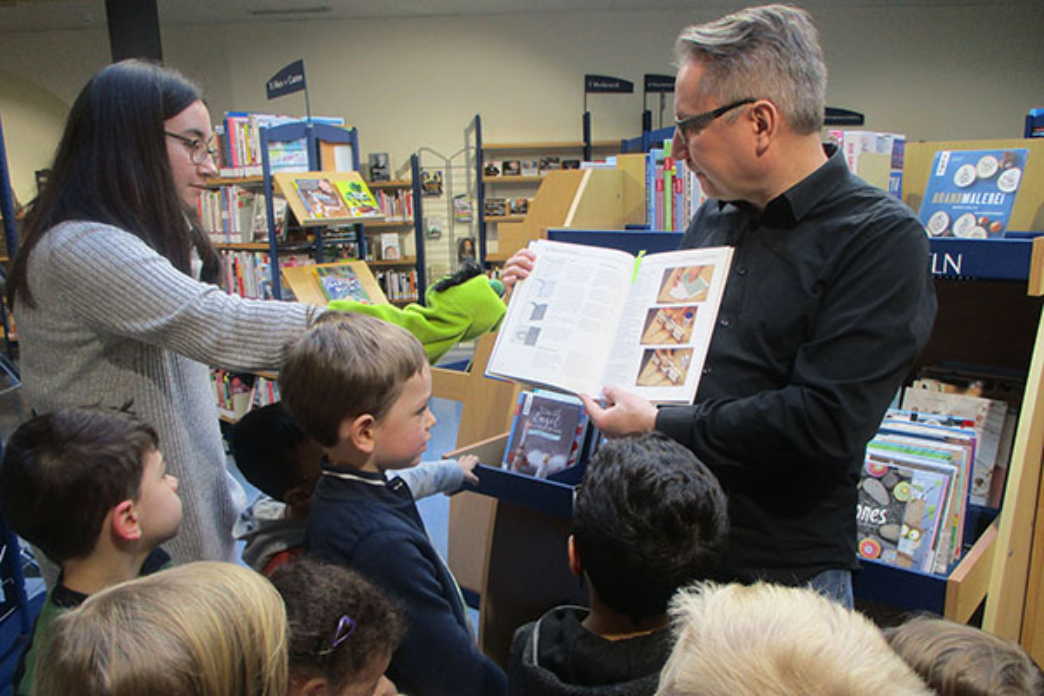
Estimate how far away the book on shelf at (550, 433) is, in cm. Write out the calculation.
Edge pixels: (557, 392), (537, 477)
Real size ≈ 24.8 cm
Size in pixels = sqrt((557 - 537)^2 + (477 - 392)^2) = 87 px
Focal length ≈ 690 px
Distance = focal length * real size / size in pixels = 690 * 24.8 / 87 = 196.7 cm
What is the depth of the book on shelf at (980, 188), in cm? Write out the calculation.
Edge pixels: (927, 233), (1029, 150)
Real size ≈ 35.2 cm
Size in pixels = sqrt((1029 - 927)^2 + (233 - 150)^2) = 132 px
Distance = focal length * real size / size in pixels = 690 * 35.2 / 132 = 184.0 cm
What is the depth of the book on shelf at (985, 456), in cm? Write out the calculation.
Edge pixels: (906, 388), (992, 505)
Real size ≈ 36.7 cm
Size in pixels = sqrt((992 - 906)^2 + (505 - 388)^2) = 145 px
Distance = focal length * real size / size in pixels = 690 * 36.7 / 145 = 174.6 cm
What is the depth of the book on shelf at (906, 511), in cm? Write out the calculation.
Edge pixels: (910, 457), (886, 564)
Real size ≈ 24.2 cm
Size in pixels = sqrt((910 - 886)^2 + (564 - 457)^2) = 110 px
Distance = focal length * real size / size in pixels = 690 * 24.2 / 110 = 151.8 cm
